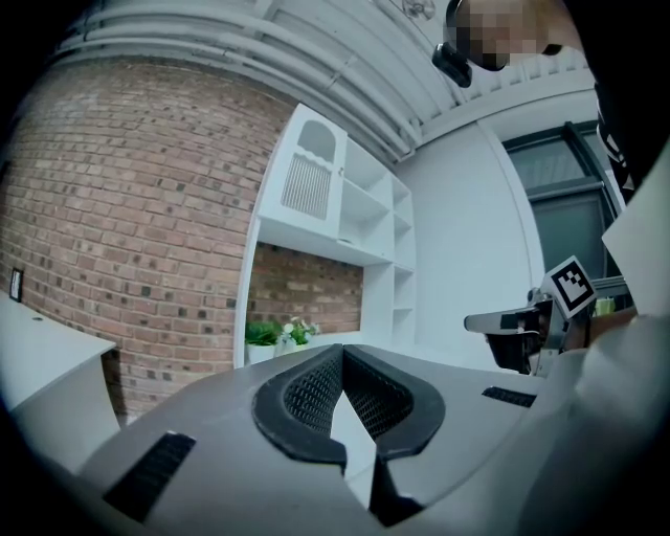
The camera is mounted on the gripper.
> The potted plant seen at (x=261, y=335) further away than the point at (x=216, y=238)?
no
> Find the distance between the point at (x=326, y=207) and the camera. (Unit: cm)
~59.2cm
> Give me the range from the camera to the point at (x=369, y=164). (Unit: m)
~0.921m
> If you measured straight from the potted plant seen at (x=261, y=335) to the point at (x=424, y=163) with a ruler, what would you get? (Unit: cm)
~196.6cm
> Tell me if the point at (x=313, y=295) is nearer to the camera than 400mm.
no
